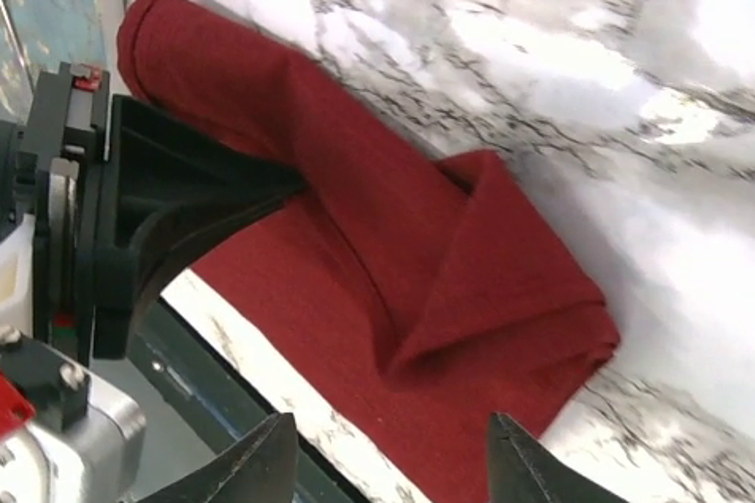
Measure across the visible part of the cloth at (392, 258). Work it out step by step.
Real size ≈ 24.2 cm
Opposite edges: (134, 3), (552, 417)
Size in the image = sqrt((552 - 134)^2 + (417 - 3)^2) = 588 px
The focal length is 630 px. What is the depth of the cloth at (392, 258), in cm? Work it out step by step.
Distance = focal length * real size / size in the image = 630 * 24.2 / 588 = 25.9 cm
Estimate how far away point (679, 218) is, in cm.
18.3
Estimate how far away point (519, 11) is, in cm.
18.6
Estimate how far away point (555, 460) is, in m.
0.11
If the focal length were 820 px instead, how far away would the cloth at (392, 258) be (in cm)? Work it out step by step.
Distance = focal length * real size / size in the image = 820 * 24.2 / 588 = 33.7 cm
